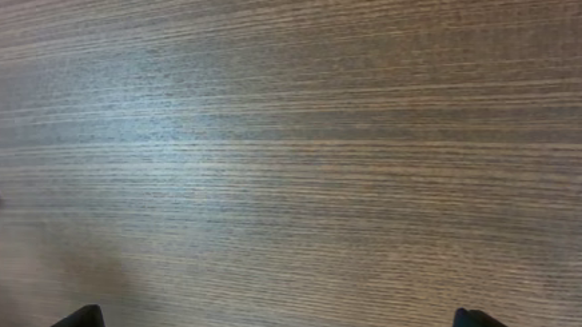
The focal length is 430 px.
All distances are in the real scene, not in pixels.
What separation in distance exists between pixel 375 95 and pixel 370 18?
0.119 ft

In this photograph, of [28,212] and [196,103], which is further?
[28,212]

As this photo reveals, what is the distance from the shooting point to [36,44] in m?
0.27

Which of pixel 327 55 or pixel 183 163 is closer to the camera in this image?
pixel 327 55

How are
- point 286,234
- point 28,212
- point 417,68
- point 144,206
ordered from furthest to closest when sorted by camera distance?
point 28,212, point 144,206, point 286,234, point 417,68

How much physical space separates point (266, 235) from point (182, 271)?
0.188 ft

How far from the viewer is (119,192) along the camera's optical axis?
0.839 ft

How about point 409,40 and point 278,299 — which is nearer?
point 409,40

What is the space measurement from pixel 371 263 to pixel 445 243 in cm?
3.6

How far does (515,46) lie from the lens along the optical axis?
0.607 feet

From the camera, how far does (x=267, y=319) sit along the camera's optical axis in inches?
9.03

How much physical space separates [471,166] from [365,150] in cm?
4.8

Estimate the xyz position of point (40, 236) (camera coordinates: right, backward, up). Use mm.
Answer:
(-163, -278, -48)

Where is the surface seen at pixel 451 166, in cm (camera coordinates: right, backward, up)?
(7.3, -19.6, -0.1)

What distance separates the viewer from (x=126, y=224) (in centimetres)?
25.5

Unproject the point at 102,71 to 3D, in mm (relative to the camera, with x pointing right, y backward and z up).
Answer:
(-112, -255, 54)

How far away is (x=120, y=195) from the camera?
0.838 ft

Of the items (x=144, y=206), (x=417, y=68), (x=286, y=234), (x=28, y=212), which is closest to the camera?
(x=417, y=68)

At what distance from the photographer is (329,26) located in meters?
0.21

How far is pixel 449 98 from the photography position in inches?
7.67

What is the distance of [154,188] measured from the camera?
9.75 inches

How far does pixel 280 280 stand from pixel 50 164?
166 mm

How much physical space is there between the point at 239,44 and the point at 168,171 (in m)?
0.08
